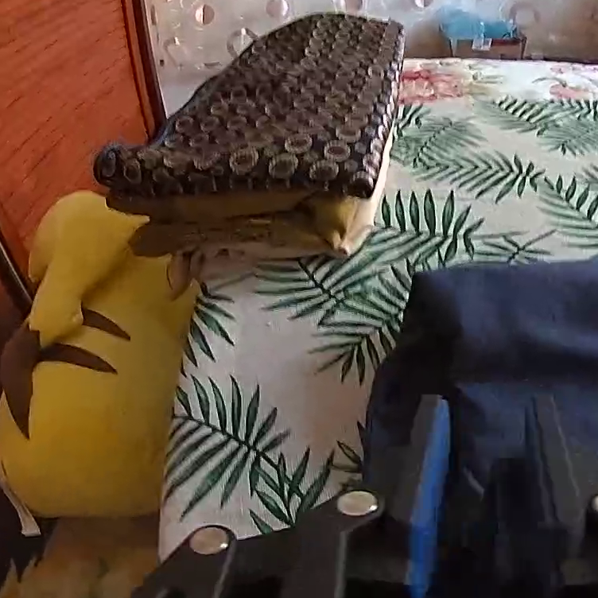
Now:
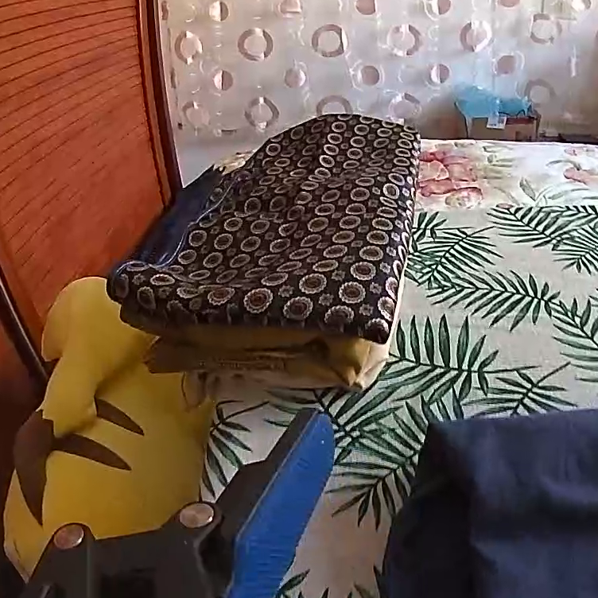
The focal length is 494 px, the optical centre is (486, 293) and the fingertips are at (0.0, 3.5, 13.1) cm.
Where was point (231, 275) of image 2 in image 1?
[217, 148]
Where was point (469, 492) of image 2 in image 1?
[452, 338]
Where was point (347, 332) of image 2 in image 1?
[332, 190]
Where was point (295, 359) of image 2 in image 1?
[279, 226]
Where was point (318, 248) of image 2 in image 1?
[303, 119]
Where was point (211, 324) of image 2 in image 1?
[196, 192]
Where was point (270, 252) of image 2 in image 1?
[256, 127]
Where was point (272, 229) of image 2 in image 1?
[257, 109]
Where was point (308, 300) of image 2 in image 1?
[294, 157]
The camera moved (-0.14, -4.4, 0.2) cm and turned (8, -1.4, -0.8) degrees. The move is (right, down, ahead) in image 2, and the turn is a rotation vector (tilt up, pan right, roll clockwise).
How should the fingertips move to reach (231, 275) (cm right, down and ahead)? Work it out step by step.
Match in image 1: (217, 148)
Lens distortion: too large to triangulate
Depth ≈ 28.3 cm
Right of the camera ≈ -16.1 cm
Down from the camera ≈ -1.1 cm
From the fingertips = (right, down, depth) - fingertips = (-16.1, -1.1, 28.3) - (0.0, 3.5, 13.1) = (-16.1, -4.6, 15.2) cm
Would the fingertips close on that exact spot? no
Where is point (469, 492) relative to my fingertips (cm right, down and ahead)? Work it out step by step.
Match in image 1: (452, 338)
Lens distortion: too large to triangulate
Depth ≈ 22.0 cm
Right of the camera ≈ -0.8 cm
Down from the camera ≈ 9.4 cm
From the fingertips = (right, down, depth) - fingertips = (-0.8, 9.4, 22.0) - (0.0, 3.5, 13.1) = (-0.8, 5.9, 8.9) cm
Would the fingertips close on that exact spot? no
